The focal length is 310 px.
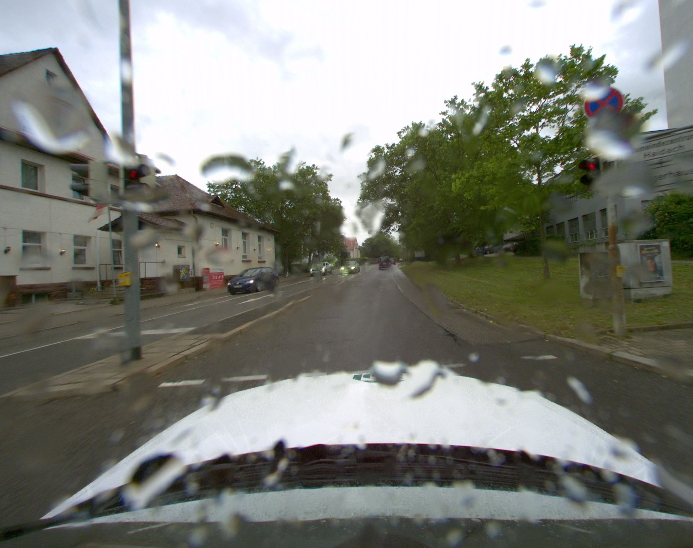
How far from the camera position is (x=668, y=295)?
6.66m

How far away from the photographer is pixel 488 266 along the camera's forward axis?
71.1 ft

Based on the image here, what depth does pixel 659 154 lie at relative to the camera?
4.26 metres

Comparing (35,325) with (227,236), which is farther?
(227,236)

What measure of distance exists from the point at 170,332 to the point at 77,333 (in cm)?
351

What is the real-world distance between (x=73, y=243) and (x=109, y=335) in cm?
1466

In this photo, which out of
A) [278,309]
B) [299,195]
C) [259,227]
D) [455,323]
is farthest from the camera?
[299,195]

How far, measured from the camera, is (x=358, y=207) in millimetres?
29311

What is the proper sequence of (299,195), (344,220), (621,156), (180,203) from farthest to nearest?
(344,220) > (299,195) > (180,203) > (621,156)

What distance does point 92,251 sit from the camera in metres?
19.8

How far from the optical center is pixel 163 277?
61.9 feet

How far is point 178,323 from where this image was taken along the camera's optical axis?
29.1 ft

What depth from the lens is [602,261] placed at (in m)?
6.48

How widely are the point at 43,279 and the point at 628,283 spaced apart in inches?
969

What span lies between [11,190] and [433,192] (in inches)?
912

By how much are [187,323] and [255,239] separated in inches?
846

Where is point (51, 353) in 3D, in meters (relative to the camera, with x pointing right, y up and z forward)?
(-5.73, -1.51, 6.64)

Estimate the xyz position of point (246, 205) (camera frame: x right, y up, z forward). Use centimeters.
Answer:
(-1157, 799, 3663)

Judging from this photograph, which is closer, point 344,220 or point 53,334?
point 53,334

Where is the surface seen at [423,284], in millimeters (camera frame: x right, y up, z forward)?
(4424, -555, 17053)

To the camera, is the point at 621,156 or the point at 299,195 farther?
the point at 299,195

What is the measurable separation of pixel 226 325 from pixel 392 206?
22.6 m

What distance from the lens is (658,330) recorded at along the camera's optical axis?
195 inches
